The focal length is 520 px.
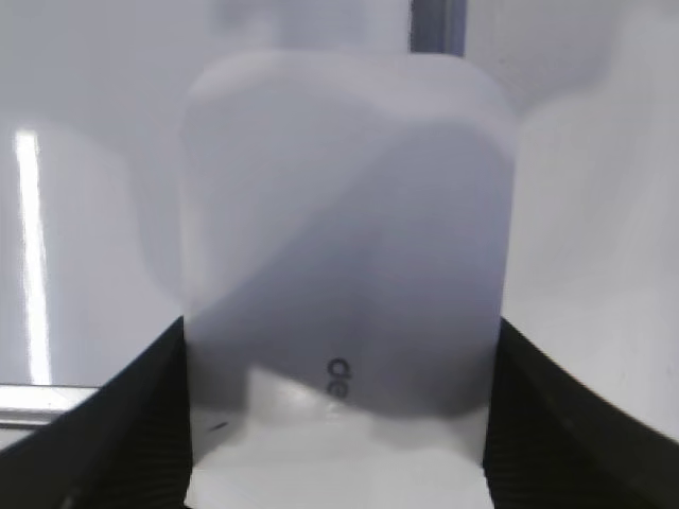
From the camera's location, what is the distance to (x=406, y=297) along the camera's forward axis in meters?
0.10

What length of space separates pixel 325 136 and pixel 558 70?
13.2 centimetres

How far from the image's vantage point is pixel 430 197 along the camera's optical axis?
9.7cm

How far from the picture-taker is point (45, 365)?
221mm

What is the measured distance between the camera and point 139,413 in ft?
0.26

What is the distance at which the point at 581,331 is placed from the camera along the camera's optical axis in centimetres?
21.0

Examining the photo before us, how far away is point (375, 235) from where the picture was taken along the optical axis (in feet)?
0.32

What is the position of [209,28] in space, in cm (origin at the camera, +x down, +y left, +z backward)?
(-7.5, 4.8, -18.9)

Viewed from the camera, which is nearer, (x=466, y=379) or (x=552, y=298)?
(x=466, y=379)

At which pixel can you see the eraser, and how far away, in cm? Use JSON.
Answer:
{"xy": [345, 212], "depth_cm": 9.6}

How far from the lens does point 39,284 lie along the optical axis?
0.21 meters

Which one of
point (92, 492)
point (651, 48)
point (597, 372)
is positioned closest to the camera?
point (92, 492)

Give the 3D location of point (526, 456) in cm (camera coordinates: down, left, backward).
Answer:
(3.6, -3.0, -8.5)

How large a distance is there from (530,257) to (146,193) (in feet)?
0.50

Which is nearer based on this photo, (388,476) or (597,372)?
(388,476)

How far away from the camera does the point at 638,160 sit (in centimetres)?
19.5

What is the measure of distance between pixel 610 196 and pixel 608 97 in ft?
0.12

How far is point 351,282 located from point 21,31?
174 mm
